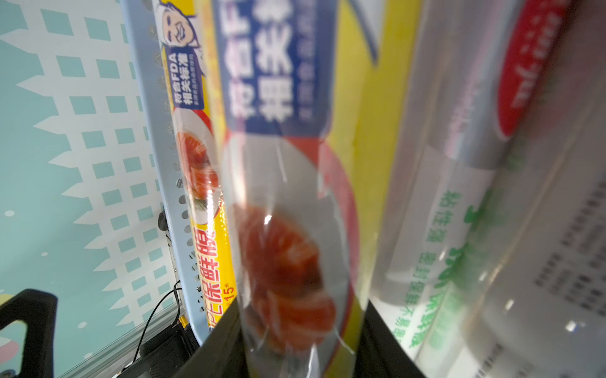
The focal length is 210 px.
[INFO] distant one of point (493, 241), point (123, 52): Point (123, 52).
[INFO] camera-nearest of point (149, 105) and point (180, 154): Point (180, 154).
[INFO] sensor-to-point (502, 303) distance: 7 centimetres.
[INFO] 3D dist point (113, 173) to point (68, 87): 16 centimetres.
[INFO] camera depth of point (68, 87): 38 centimetres.
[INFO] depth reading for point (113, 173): 46 centimetres.
